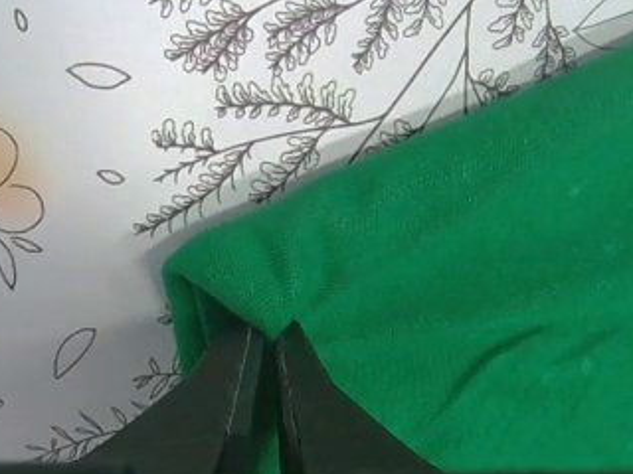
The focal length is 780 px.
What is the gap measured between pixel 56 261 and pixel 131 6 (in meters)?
0.046

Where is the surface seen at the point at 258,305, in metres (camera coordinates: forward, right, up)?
(0.139, -0.011, -0.012)

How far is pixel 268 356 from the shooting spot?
0.126m

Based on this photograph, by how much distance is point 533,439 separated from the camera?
0.180 m

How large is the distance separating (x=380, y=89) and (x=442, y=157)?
1.7 cm

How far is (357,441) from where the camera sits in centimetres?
8.5

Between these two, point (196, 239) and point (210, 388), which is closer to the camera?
point (210, 388)

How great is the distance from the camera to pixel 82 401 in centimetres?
14.5

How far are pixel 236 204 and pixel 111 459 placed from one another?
0.072 meters

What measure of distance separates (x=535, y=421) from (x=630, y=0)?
0.093 m

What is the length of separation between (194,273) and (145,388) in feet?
0.093

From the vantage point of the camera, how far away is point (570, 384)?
179mm

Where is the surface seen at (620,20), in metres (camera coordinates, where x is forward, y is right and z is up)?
(0.163, 0.062, 0.045)

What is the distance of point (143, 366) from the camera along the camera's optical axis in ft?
0.484

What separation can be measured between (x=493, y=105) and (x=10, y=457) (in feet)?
0.378

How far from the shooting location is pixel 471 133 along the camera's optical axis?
151 millimetres

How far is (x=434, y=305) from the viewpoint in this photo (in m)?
0.157

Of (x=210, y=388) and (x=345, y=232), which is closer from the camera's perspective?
(x=210, y=388)

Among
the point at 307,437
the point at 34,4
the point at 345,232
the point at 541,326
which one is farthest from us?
the point at 541,326

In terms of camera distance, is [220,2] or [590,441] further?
[590,441]

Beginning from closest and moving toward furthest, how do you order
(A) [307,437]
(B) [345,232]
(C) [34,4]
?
(A) [307,437]
(C) [34,4]
(B) [345,232]

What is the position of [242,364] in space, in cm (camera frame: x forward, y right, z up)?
(11.4, -1.1, -1.9)

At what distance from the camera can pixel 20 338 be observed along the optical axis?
137mm
